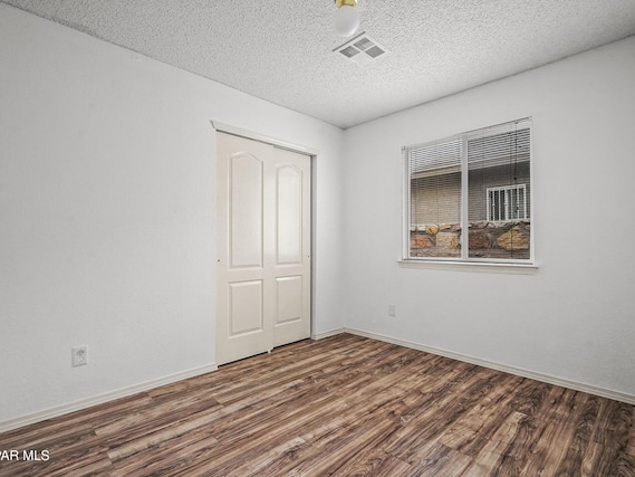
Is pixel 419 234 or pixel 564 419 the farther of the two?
pixel 419 234

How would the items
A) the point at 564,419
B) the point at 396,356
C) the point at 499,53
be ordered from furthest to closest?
the point at 396,356, the point at 499,53, the point at 564,419

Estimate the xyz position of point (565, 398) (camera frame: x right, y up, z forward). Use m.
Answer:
(1.81, -1.17, 2.52)

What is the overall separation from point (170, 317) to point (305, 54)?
2375 millimetres

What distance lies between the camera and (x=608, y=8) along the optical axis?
2.16m

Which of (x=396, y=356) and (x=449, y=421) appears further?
(x=396, y=356)

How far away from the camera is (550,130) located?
9.24 feet

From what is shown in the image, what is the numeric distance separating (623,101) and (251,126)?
120 inches

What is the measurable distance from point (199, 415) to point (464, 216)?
2837mm

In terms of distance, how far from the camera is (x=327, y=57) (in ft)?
9.24

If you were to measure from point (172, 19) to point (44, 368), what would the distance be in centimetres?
243

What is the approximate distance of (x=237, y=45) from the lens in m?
2.66

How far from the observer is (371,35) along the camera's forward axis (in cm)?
250

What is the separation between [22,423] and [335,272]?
307 centimetres

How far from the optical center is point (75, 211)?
8.09 feet

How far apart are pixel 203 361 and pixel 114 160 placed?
1797mm

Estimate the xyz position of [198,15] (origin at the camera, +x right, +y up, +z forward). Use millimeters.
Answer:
(-778, 1459, 2335)

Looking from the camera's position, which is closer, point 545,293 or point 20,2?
point 20,2

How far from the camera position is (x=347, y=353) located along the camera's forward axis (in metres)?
3.62

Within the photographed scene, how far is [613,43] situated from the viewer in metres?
2.52

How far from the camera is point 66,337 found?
2.43 meters

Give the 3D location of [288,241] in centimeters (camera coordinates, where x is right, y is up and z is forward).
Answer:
(-32, -4, 396)

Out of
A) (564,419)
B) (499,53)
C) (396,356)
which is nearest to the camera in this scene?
(564,419)
